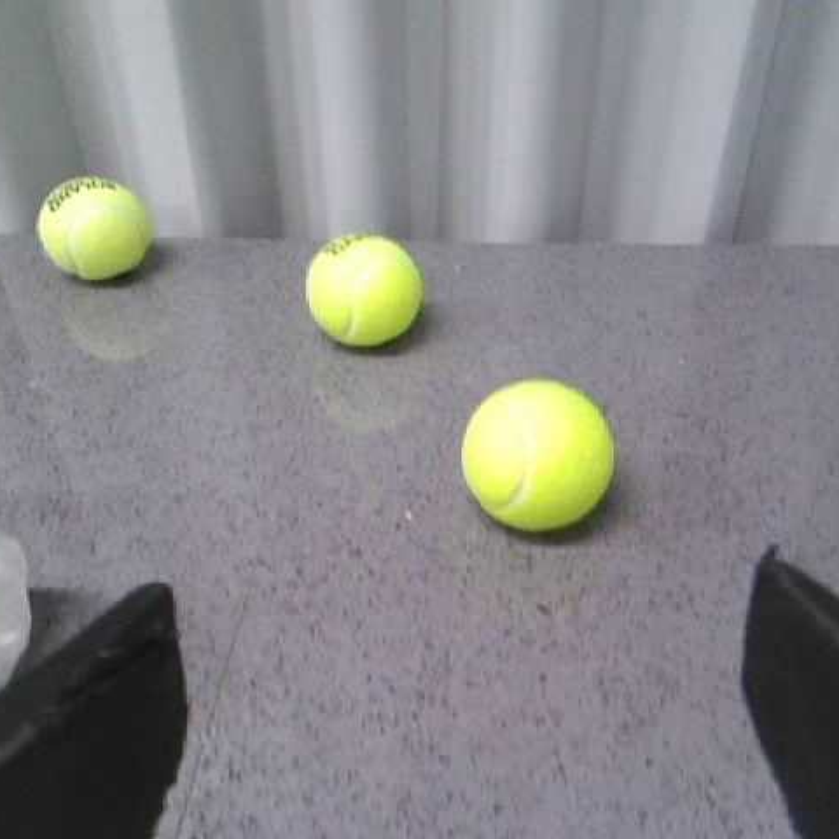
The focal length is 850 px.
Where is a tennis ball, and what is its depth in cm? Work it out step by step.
Position in the image: (535, 453)
Edge pixels: (462, 455), (612, 455)
Size in the image = 612 − 462 = 150 px
Physical size ≈ 6.6 cm
Distance = focal length × physical size ÷ size in the image = 850 × 6.6 ÷ 150 = 37.4 cm
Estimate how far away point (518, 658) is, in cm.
33.3
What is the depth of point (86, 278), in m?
0.588
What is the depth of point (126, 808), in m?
0.097
